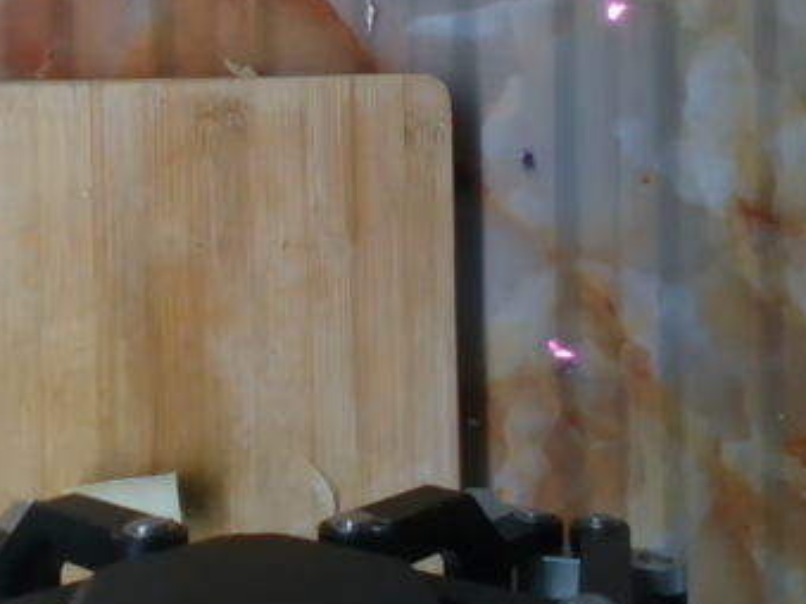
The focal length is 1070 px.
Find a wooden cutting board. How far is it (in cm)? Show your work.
Location: (141, 255)
Endpoints: (137, 82), (147, 474)
Size in pixels = √((147 − 137)² + (474 − 82)²) = 392 px
Real size ≈ 14.9 cm
Distance from the camera = focal length × real size ÷ size in pixels = 1070 × 14.9 ÷ 392 = 40.7 cm
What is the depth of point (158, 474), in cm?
40.7
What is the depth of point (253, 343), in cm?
40.8
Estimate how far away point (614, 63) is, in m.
0.43
